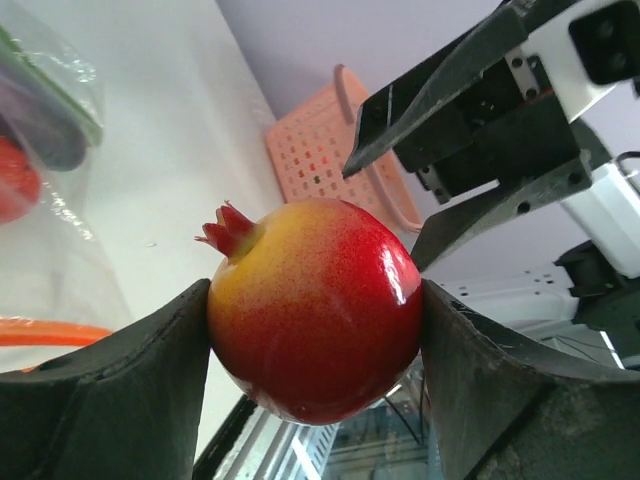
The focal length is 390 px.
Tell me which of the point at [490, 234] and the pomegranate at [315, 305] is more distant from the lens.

The point at [490, 234]

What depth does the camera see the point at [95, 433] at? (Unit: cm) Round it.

Roughly 6 cm

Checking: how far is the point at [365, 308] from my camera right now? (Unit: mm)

Roughly 109 mm

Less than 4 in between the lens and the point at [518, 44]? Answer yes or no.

No

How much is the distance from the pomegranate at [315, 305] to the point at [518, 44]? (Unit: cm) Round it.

Roughly 18 cm

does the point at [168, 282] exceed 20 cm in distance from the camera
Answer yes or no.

Yes

